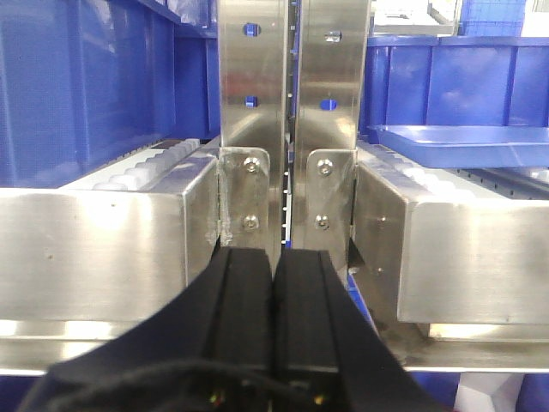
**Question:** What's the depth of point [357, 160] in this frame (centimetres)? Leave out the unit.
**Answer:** 32.5

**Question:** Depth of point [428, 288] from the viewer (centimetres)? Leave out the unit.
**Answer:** 22.6

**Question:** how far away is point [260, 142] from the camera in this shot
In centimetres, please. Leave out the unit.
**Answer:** 32.6

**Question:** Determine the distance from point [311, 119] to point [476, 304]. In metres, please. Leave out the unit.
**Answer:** 0.166

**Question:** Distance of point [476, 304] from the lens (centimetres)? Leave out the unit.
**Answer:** 23.0

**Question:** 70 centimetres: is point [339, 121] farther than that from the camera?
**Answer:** No.

